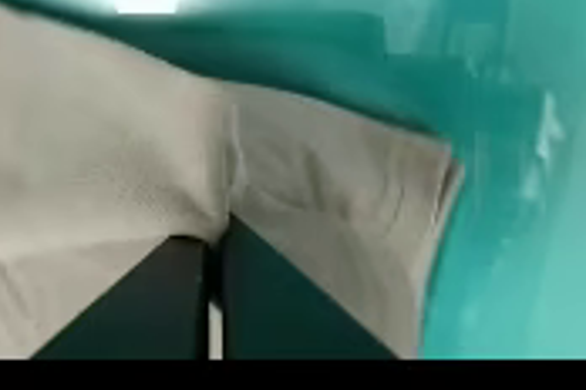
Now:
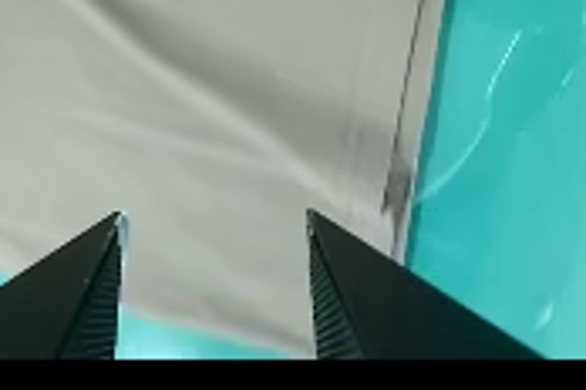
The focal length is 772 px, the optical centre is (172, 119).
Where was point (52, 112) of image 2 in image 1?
out of view
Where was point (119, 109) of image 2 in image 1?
out of view
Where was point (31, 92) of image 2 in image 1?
out of view
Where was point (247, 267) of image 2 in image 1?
out of view
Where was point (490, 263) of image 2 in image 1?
out of view
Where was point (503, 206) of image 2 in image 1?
out of view
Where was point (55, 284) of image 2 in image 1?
on the gripper
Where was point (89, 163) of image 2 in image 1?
out of view
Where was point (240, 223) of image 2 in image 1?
out of view
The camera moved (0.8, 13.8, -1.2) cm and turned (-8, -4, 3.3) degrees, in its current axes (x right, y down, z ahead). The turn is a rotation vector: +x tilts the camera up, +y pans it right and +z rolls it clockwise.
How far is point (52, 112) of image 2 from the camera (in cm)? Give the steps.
In image 1: out of view, so can't triangulate
Estimated depth ≈ 43.8 cm
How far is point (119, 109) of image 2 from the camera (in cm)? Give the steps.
In image 1: out of view, so can't triangulate
Estimated depth ≈ 42.3 cm
